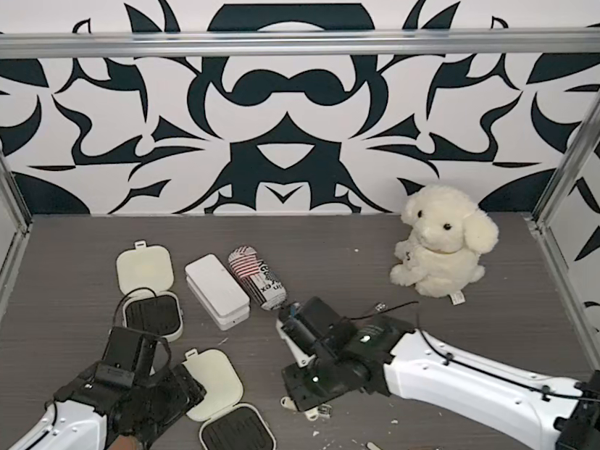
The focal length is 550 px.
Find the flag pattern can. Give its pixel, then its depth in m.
(268, 290), 1.062 m
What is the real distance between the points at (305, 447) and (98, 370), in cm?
38.5
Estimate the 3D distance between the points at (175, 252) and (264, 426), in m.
0.41
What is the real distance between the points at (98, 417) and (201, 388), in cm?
28.2
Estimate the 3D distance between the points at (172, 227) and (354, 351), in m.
0.75
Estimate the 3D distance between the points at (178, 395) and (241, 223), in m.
0.56
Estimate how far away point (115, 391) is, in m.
0.64
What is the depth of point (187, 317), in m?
1.06
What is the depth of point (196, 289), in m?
1.06
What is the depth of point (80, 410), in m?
0.59
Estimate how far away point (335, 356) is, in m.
0.65
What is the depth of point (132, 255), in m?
1.12
